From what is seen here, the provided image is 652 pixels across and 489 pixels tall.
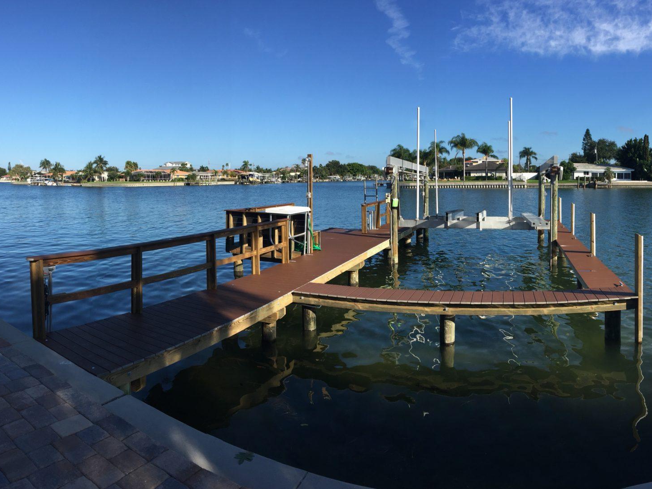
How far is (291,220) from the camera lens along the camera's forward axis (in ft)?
42.3

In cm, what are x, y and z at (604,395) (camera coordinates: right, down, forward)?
(415, 226, 669)

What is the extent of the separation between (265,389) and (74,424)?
3.38 m

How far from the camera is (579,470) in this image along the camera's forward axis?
4.92 m

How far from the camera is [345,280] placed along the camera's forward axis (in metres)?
14.5

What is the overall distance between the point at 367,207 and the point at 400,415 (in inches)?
522

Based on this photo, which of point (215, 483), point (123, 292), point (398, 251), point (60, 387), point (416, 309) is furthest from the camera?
point (398, 251)

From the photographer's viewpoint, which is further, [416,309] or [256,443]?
[416,309]

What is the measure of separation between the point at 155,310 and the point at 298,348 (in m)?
2.61

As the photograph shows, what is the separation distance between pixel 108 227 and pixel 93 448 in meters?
31.7

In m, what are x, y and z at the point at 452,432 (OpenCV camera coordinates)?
(1.59, 2.36, 5.78)

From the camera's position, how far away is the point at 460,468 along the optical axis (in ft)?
16.5

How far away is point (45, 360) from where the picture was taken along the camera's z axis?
5.52m

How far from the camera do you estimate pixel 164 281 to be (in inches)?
580

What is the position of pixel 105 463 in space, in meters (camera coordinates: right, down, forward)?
(-1.61, 1.61, 3.60)

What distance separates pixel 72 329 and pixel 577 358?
821 cm

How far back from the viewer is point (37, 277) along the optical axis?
244 inches

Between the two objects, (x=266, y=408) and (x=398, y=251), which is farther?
(x=398, y=251)

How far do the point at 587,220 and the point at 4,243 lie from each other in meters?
35.7

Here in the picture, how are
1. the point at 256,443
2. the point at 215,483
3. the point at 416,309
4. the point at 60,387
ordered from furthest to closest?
the point at 416,309, the point at 256,443, the point at 60,387, the point at 215,483

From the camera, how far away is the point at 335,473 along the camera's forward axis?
505 cm

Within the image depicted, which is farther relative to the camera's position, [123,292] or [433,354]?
[123,292]

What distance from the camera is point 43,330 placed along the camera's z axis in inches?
249
